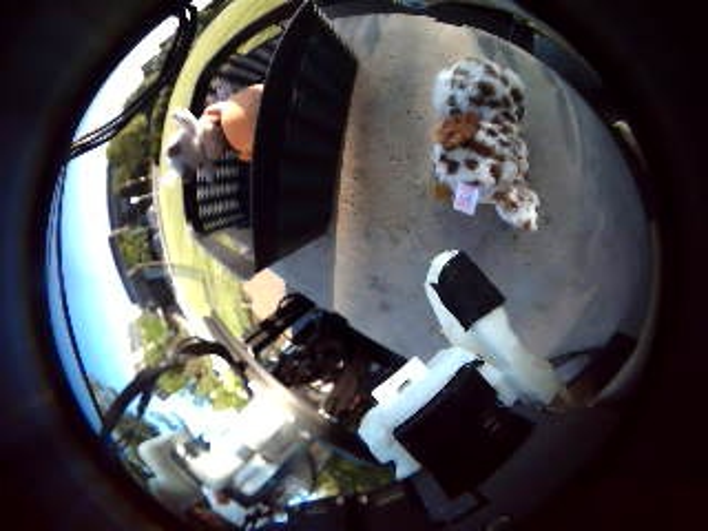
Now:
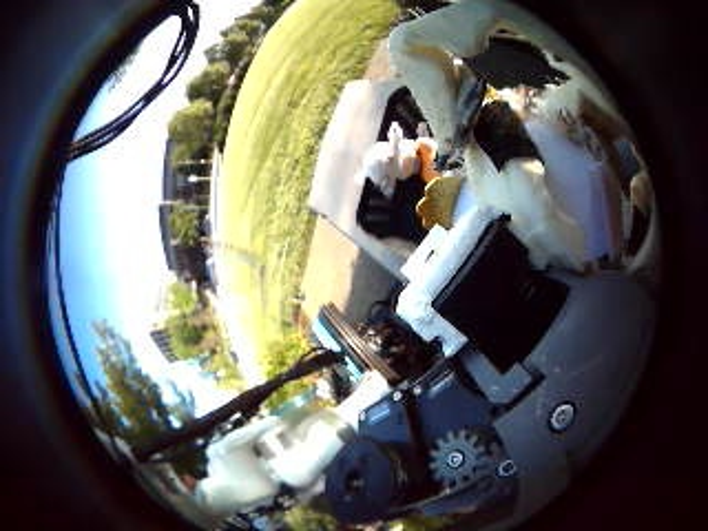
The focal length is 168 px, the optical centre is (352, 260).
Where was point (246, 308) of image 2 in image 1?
hidden
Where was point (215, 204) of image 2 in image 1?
[161, 221]
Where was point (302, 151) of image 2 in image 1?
hidden
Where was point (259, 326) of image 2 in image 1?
hidden
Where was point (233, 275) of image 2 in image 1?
[189, 293]
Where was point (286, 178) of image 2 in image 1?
hidden
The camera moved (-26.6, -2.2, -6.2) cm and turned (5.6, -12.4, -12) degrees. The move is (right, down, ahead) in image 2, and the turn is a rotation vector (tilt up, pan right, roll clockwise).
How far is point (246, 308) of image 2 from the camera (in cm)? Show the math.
Same point in image 1: hidden, so can't triangulate
Depth ≈ 374.5 cm
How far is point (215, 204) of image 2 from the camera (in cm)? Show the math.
Same point in image 1: (161, 221)
Lens distortion: too large to triangulate
Depth ≈ 440.5 cm
